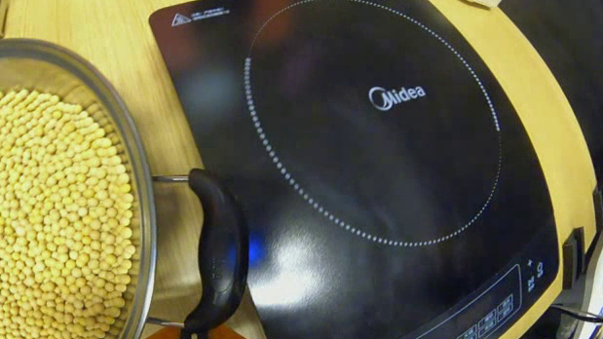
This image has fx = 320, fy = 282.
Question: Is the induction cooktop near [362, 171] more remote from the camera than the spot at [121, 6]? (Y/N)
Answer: N.

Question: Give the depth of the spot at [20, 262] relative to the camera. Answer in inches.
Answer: 4.7 in.

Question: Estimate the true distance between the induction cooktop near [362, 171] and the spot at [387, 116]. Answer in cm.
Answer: 4.3 cm.

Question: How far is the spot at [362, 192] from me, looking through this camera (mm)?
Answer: 158 mm.

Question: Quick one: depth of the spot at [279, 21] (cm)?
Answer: 18.6 cm.

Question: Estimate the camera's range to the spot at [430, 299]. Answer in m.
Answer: 0.149 m.

